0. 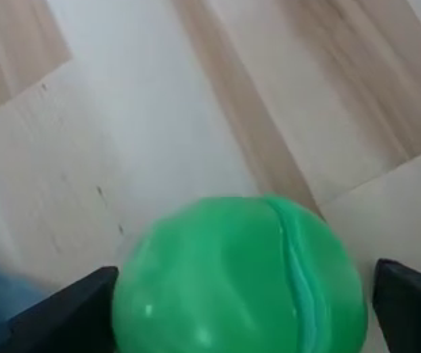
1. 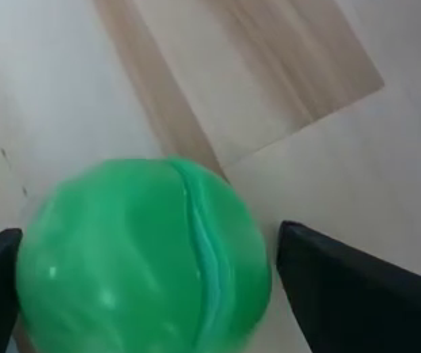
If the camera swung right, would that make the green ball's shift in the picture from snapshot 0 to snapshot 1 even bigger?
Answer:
Yes
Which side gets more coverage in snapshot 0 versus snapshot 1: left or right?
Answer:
Left
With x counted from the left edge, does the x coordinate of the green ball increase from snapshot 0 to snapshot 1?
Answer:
No
